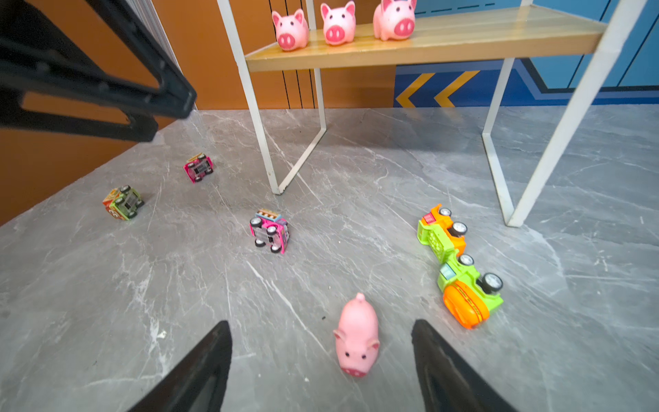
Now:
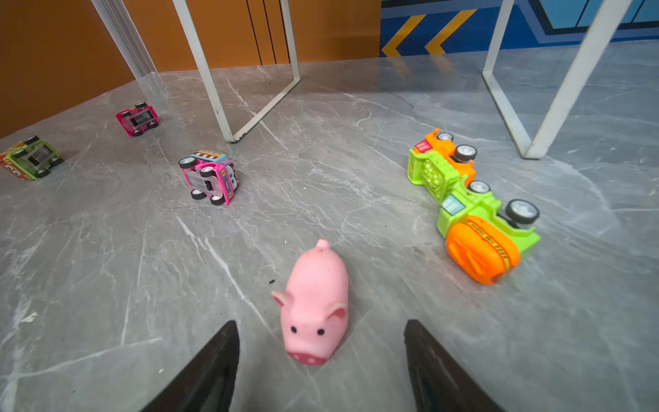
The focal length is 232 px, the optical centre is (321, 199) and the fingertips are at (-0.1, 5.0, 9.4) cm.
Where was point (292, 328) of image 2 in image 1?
[346, 353]
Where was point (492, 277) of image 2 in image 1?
[471, 325]
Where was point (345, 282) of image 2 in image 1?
[376, 324]
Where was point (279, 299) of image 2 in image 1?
[338, 335]
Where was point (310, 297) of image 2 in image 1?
[356, 334]
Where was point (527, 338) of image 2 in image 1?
[492, 367]
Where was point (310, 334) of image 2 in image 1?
[357, 358]
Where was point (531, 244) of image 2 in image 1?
[497, 305]
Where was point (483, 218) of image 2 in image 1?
[467, 284]
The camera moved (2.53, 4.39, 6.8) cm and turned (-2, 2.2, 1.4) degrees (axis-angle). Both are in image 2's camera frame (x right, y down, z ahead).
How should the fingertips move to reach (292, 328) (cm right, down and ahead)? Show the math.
Match in image 1: (346, 353)
Lens distortion: small
Corrected for the turn = (346, 353) rotated by (2, -2.2, -1.4) degrees = (340, 341)
Disparity in x = 340 - 292 = 48 px
Pixels from centre = 340 - 321 = 19 px
Depth = (focal length * move right - pixels from centre * move ahead) / disparity = (232 * 2.53 - 19 * 6.8) / 48 = (586.96 - 129.2) / 48 = 457.76 / 48 = 9.5 cm
Right of the camera ~ -1.2 cm
Down from the camera ~ 5.0 cm
Offset = (right, down, depth) - fingertips = (-1.2, 5.0, 9.5) - (-0.1, 5.0, 9.4) = (-1.1, 0.0, 0.1) cm
Between the fingers? yes
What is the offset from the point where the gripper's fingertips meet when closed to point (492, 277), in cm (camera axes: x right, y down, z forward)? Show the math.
Match in image 1: (471, 325)
Lens distortion: small
Corrected for the turn = (471, 325) rotated by (2, -2.2, -1.4) degrees = (459, 308)
Disparity in x = 459 - 492 = -33 px
Pixels from centre = 459 - 321 = 138 px
Depth = (focal length * move right - pixels from centre * move ahead) / disparity = (232 * 2.53 - 138 * 6.8) / (-33) = (586.96 - 938.4) / (-33) = -351.44 / (-33) = 10.6 cm
Right of the camera ~ 7.9 cm
Down from the camera ~ 3.4 cm
Offset = (right, down, depth) - fingertips = (7.9, 3.4, 10.6) - (-0.1, 5.0, 9.4) = (8.0, -1.6, 1.2) cm
Between the fingers? no
